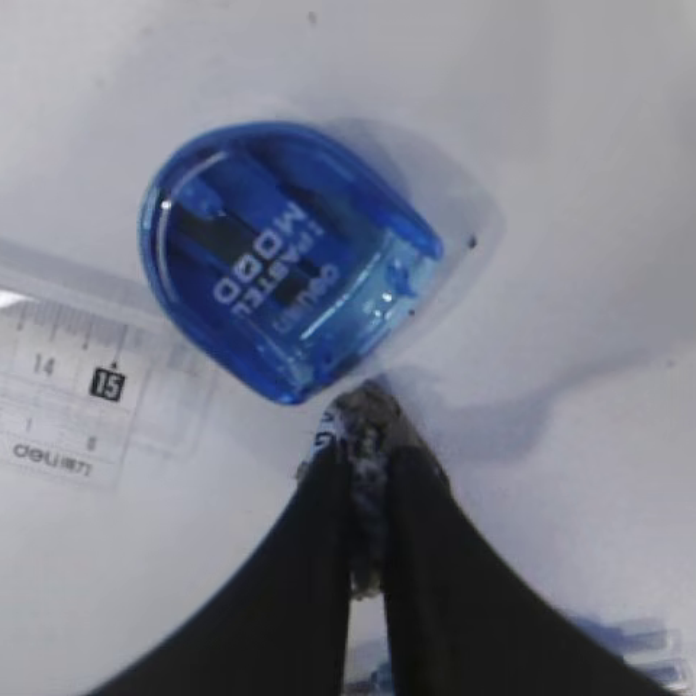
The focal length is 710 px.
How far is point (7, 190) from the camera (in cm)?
11.5
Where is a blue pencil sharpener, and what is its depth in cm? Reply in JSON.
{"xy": [286, 257], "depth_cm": 10.0}
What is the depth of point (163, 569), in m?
0.135
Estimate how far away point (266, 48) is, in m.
0.109
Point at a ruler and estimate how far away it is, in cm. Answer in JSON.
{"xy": [28, 383], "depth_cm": 11.5}
